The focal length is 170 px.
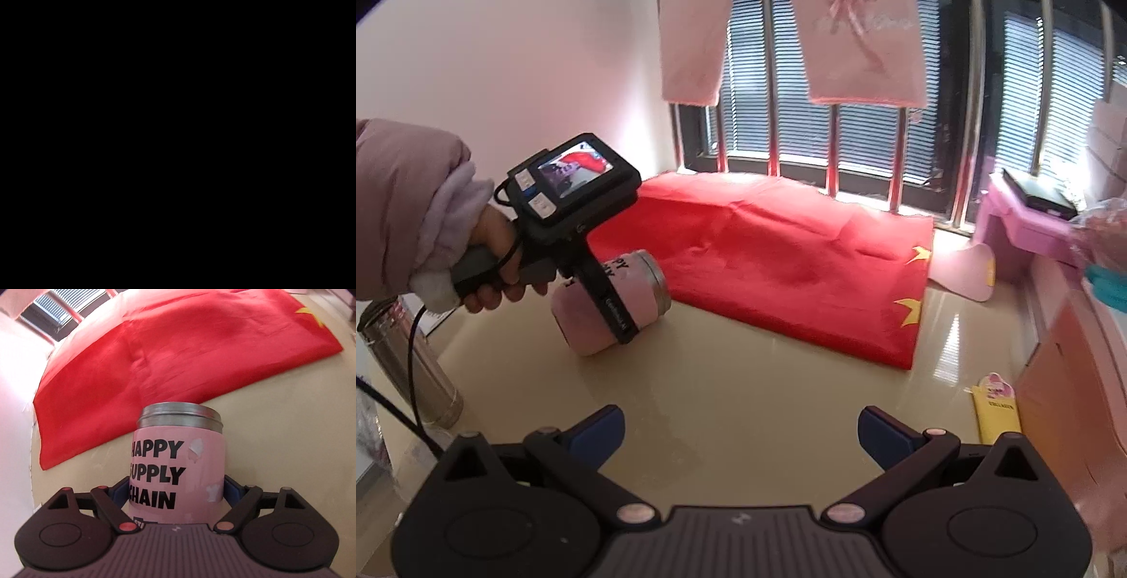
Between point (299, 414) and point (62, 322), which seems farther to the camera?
point (62, 322)

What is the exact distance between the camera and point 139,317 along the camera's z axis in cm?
24.1

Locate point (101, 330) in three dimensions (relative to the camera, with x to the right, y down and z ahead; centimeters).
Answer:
(-15.8, -22.2, 26.7)

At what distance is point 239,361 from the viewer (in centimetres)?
20.0

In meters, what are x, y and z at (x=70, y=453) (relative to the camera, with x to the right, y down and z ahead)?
(-0.213, 0.033, 0.278)

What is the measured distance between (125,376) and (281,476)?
0.269 m

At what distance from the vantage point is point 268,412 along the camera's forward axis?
183mm

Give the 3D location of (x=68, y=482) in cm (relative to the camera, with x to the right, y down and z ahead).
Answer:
(-21.8, 9.2, 27.1)

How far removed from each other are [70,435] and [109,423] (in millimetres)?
106

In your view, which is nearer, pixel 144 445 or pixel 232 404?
pixel 144 445

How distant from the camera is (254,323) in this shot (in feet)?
0.668

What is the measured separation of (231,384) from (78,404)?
27.2cm

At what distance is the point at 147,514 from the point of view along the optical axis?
0.108 m

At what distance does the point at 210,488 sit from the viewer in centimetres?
11.3

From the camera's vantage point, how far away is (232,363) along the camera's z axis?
0.203 metres

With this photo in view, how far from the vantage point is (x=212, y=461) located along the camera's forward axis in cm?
11.6

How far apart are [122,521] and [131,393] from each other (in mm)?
216

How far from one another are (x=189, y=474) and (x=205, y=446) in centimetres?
2.2

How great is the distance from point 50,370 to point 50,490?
0.311 m

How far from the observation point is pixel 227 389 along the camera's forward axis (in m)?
0.204

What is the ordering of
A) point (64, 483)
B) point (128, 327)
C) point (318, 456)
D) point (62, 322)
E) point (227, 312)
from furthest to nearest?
point (62, 322)
point (64, 483)
point (128, 327)
point (227, 312)
point (318, 456)

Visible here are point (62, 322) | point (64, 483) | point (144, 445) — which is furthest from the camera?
point (62, 322)
